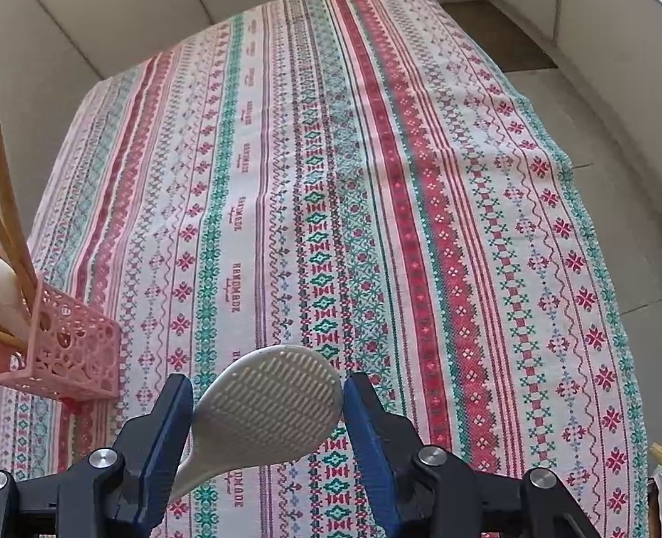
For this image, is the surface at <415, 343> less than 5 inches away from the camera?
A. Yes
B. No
B.
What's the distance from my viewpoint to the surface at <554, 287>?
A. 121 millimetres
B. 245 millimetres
B.
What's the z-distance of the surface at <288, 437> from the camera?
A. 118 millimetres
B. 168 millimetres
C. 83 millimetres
A.
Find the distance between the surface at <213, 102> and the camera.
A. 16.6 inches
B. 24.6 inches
A.
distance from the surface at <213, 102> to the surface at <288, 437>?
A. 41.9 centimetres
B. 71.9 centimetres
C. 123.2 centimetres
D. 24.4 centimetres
A.
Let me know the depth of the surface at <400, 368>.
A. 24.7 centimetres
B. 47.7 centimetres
A.
